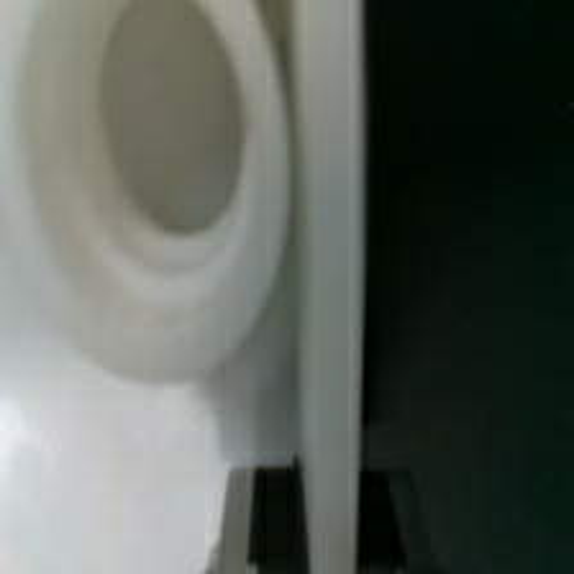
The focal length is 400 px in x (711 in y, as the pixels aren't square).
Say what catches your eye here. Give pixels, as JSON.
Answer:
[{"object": "round socket", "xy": [160, 129]}]

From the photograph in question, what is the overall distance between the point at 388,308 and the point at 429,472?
0.03 metres

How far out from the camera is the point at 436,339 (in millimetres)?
99

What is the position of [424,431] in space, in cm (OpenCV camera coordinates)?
(3.4, 2.1, 10.4)

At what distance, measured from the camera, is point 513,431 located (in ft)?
0.35

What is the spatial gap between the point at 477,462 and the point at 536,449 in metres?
0.02

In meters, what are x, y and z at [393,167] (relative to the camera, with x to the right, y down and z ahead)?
(0.023, -0.014, 0.090)

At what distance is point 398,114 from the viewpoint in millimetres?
87

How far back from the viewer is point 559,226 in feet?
0.31

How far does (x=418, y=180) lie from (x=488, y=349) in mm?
31

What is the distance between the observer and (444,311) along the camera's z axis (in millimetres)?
97

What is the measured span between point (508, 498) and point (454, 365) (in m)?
0.03

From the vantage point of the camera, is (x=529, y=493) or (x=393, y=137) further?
(x=529, y=493)

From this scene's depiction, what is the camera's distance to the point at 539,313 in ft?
0.33

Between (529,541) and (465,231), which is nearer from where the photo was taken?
(465,231)

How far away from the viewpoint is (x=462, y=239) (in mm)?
94

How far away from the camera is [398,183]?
90mm
